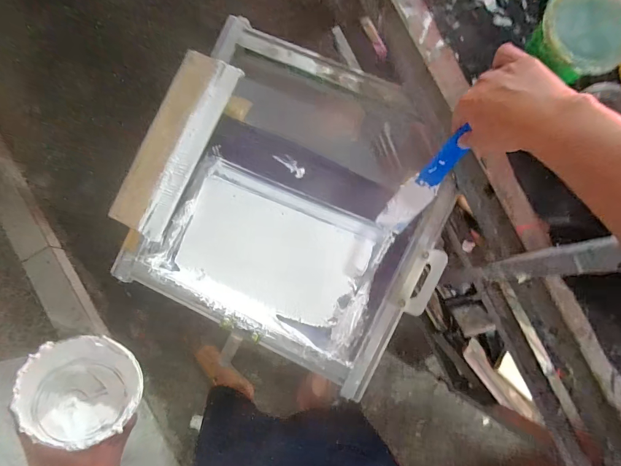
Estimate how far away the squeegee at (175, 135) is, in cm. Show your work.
Edge pixels: (217, 59), (131, 229)
Real size: about 35.6 cm
Apparent size = sqrt((217 - 131)^2 + (229 - 59)^2) = 191 px
Focal length: about 340 px
Distance from the camera = focal length * real size / apparent size = 340 * 35.6 / 191 = 63.4 cm
